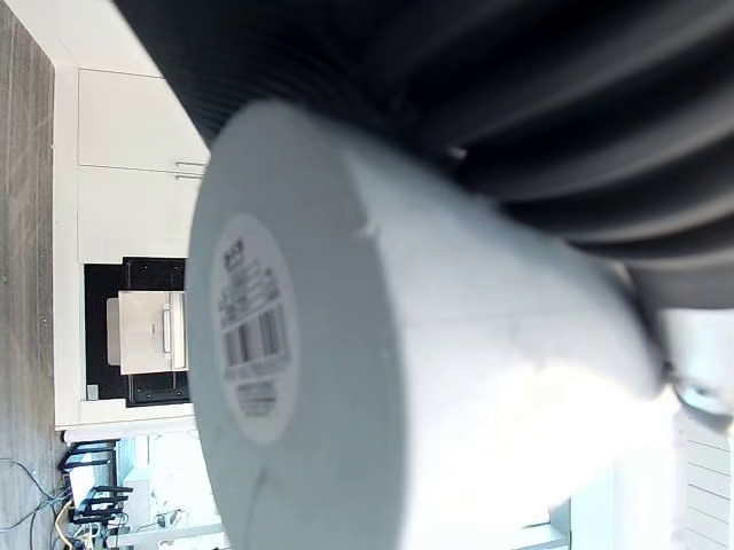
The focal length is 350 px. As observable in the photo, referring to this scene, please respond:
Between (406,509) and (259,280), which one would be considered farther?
(259,280)

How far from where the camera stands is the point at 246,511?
0.079 meters

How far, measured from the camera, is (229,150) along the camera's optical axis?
0.247 ft

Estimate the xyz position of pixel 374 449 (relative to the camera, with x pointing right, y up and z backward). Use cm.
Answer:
(-0.1, -2.5, -5.3)

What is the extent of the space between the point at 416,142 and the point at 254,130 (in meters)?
0.032

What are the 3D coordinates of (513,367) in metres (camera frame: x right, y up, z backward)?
(0.021, -0.013, -0.056)

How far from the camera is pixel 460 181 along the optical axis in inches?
2.43

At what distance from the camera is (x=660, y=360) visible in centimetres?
7.2

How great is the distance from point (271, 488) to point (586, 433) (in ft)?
0.206

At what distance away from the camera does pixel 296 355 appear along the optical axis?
64 millimetres

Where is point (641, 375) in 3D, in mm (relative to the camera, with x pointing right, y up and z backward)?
(52, -18, -70)

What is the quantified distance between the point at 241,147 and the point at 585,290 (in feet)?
0.235

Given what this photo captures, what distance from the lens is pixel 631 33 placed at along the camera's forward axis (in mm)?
43

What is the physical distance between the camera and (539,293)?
0.193 feet

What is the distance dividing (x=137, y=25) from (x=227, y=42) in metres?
0.019

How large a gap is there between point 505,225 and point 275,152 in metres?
0.043

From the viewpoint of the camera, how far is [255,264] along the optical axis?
0.071m

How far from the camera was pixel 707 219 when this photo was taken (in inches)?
2.06

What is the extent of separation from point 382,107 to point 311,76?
15 mm

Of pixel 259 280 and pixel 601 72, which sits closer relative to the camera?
pixel 601 72

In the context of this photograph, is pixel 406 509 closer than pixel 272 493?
Yes
